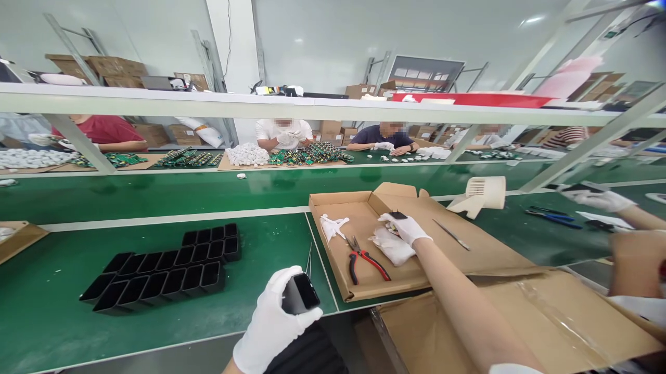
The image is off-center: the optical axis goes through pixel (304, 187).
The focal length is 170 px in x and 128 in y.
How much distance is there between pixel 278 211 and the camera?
25.31 inches

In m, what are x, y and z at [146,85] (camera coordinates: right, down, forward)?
(-0.319, -0.275, 0.334)

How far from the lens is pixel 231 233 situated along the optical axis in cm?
44.4

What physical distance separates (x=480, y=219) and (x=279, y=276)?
81.1 cm

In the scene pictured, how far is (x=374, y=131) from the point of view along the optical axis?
1.34 meters

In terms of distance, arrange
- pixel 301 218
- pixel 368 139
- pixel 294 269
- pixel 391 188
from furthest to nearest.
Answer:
pixel 368 139 > pixel 391 188 > pixel 301 218 > pixel 294 269

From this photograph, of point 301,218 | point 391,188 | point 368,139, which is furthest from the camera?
point 368,139

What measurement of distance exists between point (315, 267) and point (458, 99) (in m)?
0.76

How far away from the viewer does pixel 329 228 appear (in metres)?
0.52

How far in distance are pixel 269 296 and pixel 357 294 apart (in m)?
0.17

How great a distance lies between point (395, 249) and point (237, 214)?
526 mm

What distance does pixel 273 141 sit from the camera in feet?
3.60

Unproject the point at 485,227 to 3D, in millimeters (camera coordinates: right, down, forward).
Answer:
(664, 191, 603)

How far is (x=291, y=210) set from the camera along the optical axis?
0.64m

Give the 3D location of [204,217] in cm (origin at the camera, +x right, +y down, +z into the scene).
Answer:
(-35.1, 13.6, 58.2)

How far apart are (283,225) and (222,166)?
62.7 centimetres

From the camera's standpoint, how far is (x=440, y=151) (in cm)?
134.9

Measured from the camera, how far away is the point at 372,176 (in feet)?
5.09

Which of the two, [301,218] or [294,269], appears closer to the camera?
[294,269]

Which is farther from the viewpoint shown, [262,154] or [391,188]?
[262,154]

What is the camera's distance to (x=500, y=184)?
56.1cm

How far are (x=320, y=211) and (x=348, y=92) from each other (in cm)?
315.1

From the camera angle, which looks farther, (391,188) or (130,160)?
(130,160)
